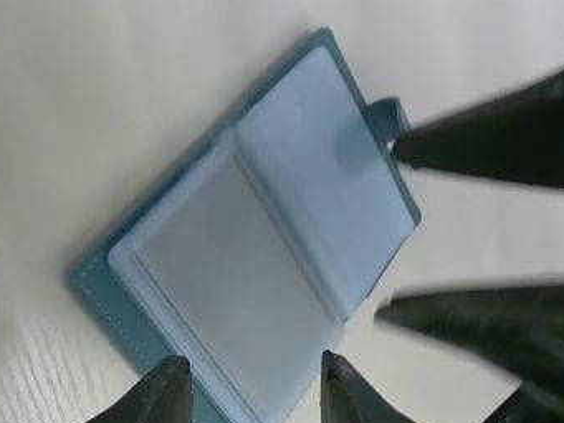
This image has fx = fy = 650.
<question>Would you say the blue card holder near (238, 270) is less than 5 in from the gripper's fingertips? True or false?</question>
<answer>True</answer>
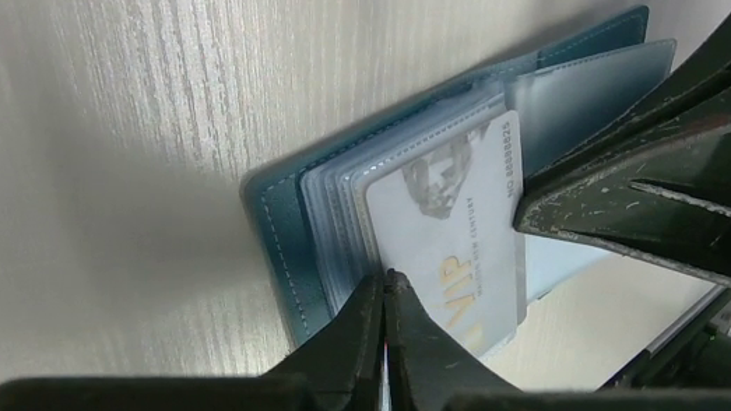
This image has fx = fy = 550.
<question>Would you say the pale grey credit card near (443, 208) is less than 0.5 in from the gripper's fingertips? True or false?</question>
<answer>False</answer>
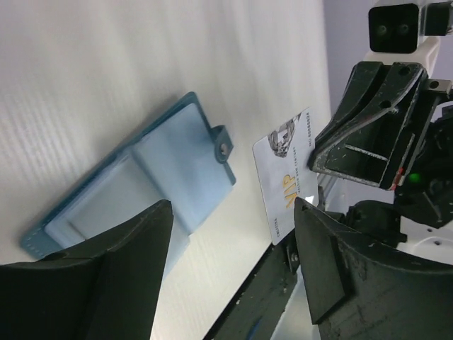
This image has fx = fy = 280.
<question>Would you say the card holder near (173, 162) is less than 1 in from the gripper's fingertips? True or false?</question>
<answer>False</answer>
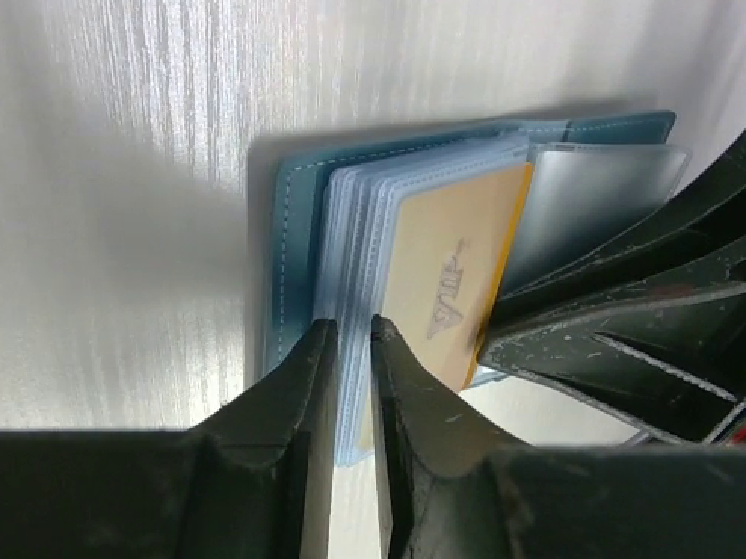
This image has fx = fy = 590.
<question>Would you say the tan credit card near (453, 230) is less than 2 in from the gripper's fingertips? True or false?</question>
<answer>True</answer>
